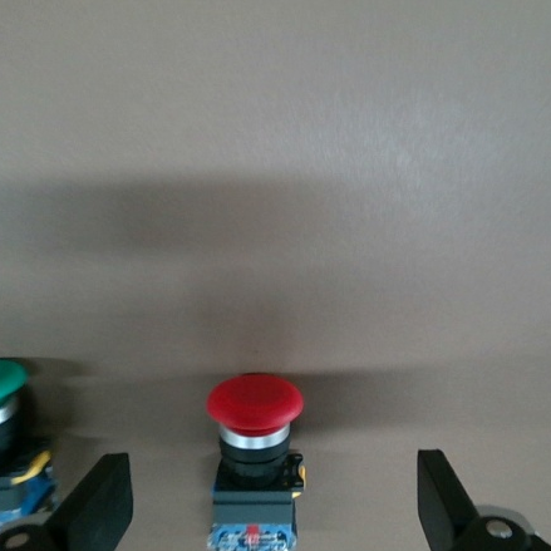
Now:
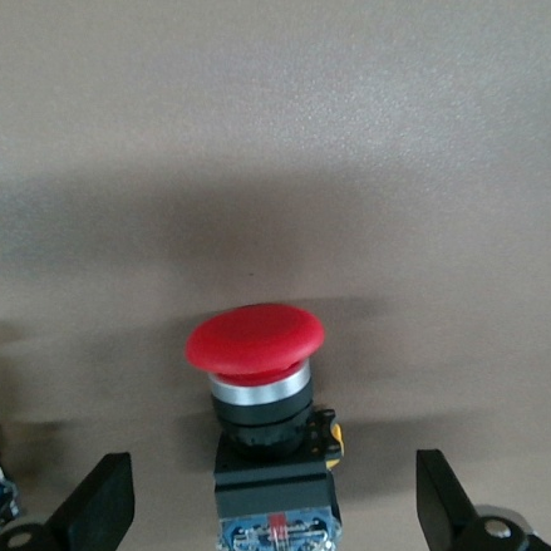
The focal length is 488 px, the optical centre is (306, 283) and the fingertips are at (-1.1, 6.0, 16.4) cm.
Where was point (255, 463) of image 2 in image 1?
[243, 488]
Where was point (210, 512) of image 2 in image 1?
[207, 519]
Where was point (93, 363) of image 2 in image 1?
[134, 399]
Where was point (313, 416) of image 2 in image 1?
[287, 458]
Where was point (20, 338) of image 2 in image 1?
[82, 374]
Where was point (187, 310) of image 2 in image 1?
[207, 371]
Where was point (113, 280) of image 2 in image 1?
[157, 343]
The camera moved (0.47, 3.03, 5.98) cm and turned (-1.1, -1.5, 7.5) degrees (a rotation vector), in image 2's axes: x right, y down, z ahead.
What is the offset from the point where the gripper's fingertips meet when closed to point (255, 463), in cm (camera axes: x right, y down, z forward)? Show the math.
In image 1: (243, 488)
Lens distortion: small
Without the rotation = (243, 488) rotated by (1.1, 1.5, -7.5) degrees = (283, 482)
Parallax in x = 283 - 255 = 28 px
Pixels from centre = 283 - 306 = -23 px
Depth = (focal length * move right - pixels from centre * move ahead) / parallax = (488 * 0.47 - (-23) * 5.98) / 28 = (229.36 - (-137.54)) / 28 = 366.9 / 28 = 13.1 cm
Right of the camera = (x - centre x) * depth / focal length = (255 - 306) * 13.1 / 488 = -1.4 cm
Down from the camera = (y - centre y) * depth / focal length = (463 - 283) * 13.1 / 488 = 4.8 cm
From the fingertips = (right, down, depth) - fingertips = (-1.4, 4.8, 13.1) - (-1.1, 6.0, 16.4) = (-0.3, -1.2, -3.3) cm
Would the fingertips close on that exact spot? maybe
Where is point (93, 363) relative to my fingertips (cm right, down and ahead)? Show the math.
In image 1: (134, 399)
Lens distortion: small
Without the rotation = (134, 399) rotated by (1.1, 1.5, -7.5) degrees = (165, 409)
Parallax in x = 165 - 93 = 72 px
Pixels from centre = 165 - 306 = -141 px
Depth = (focal length * move right - pixels from centre * move ahead) / parallax = (488 * 0.47 - (-141) * 5.98) / 72 = (229.36 - (-843.18)) / 72 = 1072.54 / 72 = 14.9 cm
Right of the camera = (x - centre x) * depth / focal length = (93 - 306) * 14.9 / 488 = -6.5 cm
Down from the camera = (y - centre y) * depth / focal length = (363 - 283) * 14.9 / 488 = 2.4 cm
From the fingertips = (right, down, depth) - fingertips = (-6.5, 2.4, 14.9) - (-1.1, 6.0, 16.4) = (-5.4, -3.6, -1.5) cm
Would the fingertips close on that exact spot? no
